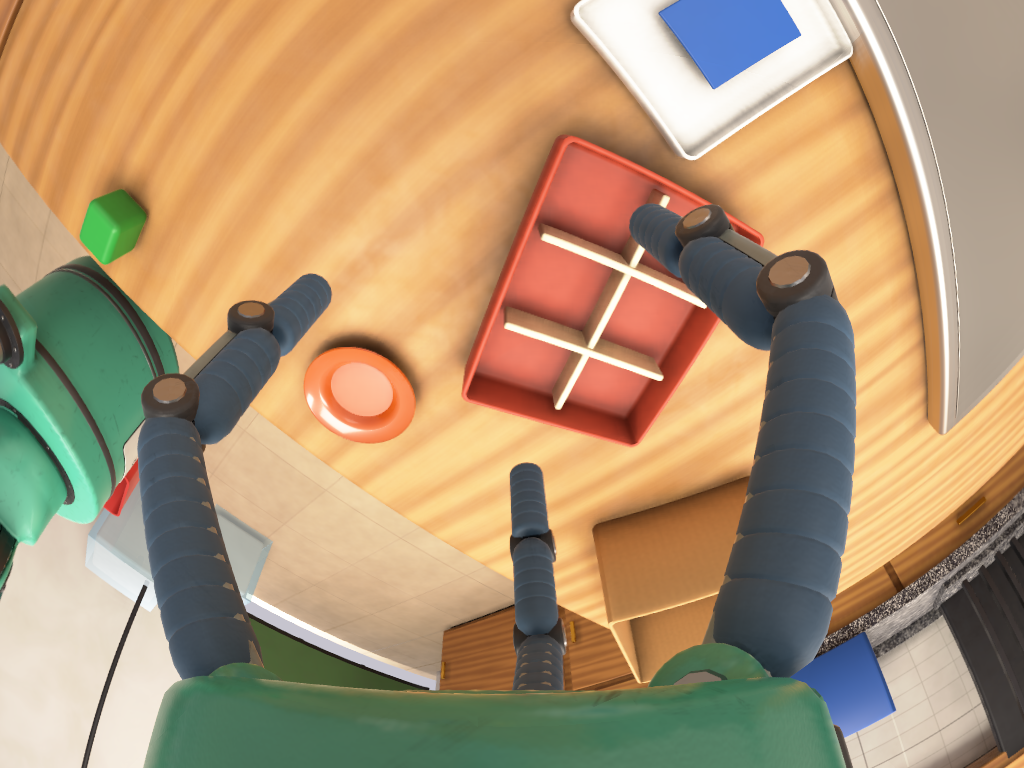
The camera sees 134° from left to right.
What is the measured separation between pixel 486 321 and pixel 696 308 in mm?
180

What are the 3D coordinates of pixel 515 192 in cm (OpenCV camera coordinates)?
(0.3, -14.3, 30.4)

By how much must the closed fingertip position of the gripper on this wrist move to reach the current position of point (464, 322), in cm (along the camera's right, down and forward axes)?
(-3.4, -3.6, 19.9)

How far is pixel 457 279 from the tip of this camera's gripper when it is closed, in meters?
0.193

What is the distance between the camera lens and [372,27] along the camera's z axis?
0.226m

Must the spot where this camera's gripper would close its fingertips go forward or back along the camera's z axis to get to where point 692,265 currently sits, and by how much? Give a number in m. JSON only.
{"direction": "back", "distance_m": 0.071}

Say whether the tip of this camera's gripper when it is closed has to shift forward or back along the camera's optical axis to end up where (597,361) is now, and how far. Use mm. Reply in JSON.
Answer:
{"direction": "forward", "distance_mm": 218}

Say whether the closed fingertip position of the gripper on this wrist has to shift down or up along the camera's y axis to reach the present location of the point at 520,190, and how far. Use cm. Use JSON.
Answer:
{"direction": "up", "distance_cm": 12.8}

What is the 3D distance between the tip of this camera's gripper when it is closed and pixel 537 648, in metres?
0.113

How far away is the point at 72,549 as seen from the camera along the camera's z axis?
1476mm

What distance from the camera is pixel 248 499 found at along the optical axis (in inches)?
73.06

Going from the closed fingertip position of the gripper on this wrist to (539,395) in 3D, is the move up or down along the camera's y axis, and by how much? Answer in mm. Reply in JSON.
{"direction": "down", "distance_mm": 27}

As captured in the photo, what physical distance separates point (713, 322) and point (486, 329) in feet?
0.590

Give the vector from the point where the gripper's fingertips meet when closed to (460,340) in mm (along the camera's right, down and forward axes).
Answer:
(-38, -21, 209)

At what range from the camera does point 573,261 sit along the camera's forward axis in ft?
1.087

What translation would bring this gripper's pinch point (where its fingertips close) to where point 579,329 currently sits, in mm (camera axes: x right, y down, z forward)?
(64, -30, 200)

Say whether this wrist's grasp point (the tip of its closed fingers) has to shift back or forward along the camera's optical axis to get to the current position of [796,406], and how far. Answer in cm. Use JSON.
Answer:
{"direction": "back", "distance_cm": 11.4}

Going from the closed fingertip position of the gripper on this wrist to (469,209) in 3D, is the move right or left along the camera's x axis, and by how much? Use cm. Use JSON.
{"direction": "left", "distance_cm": 2.5}

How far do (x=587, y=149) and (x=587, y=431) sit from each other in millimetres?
233

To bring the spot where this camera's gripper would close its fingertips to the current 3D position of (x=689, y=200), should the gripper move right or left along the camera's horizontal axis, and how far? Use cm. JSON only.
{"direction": "right", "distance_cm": 14.5}
